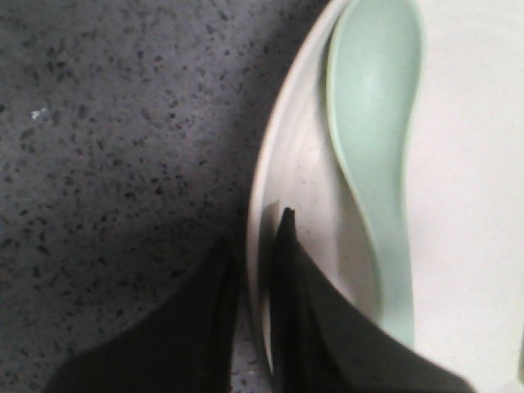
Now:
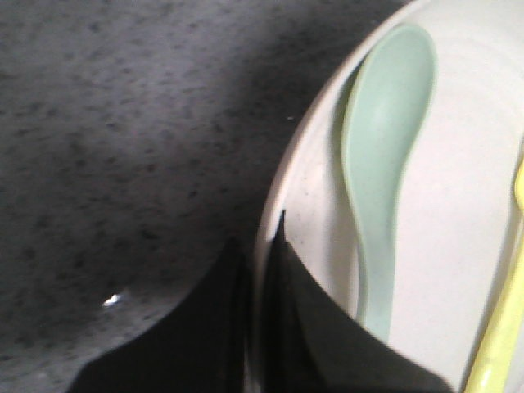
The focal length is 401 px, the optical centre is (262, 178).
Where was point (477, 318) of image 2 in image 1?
out of view
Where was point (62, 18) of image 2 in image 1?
out of view
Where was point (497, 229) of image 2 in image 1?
out of view
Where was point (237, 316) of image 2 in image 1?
on the gripper
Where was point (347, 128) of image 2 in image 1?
moved
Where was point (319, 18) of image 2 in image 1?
out of view
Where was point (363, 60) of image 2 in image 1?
moved
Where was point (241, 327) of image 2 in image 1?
on the gripper
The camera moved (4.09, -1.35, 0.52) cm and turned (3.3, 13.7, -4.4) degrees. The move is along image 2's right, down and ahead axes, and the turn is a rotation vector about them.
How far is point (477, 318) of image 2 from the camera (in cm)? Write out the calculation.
Match in image 1: out of view, so can't triangulate
Depth by eye ≈ 20.8 cm
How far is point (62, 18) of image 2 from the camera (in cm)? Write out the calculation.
Match in image 1: out of view, so can't triangulate
Depth by eye ≈ 13.3 cm
